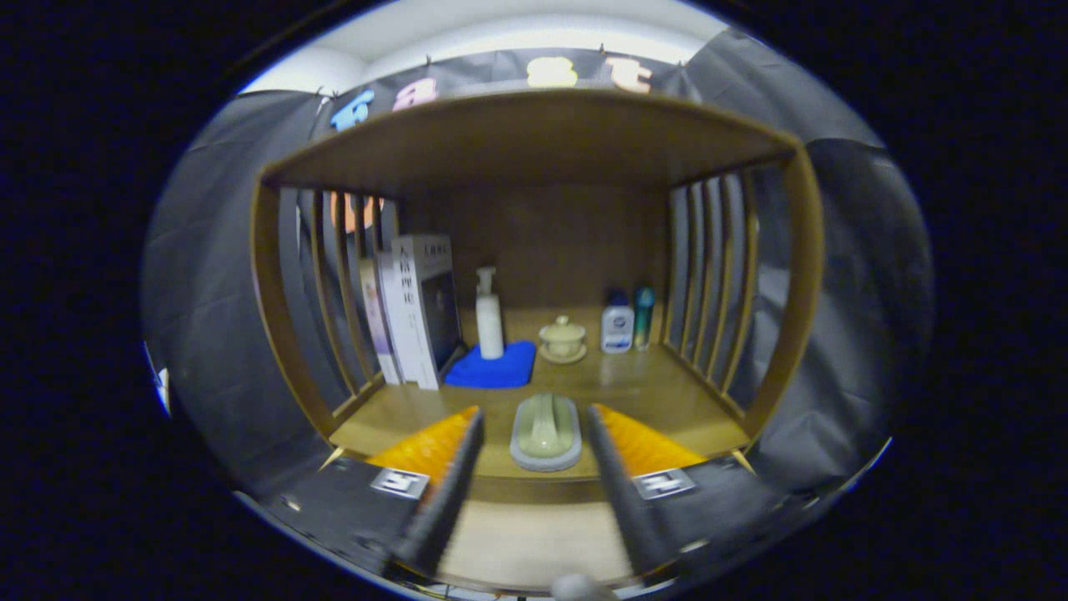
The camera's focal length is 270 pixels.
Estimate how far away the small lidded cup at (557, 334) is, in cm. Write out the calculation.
Actual size ≈ 7.8 cm
Opposite edges: (545, 326), (580, 350)
Apparent size = √((580 - 545)² + (350 - 326)²) = 42 px
Depth = focal length × actual size / apparent size = 270 × 7.8 / 42 = 50.1 cm
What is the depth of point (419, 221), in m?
0.48
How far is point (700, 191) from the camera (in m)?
0.34
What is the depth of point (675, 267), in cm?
46.1
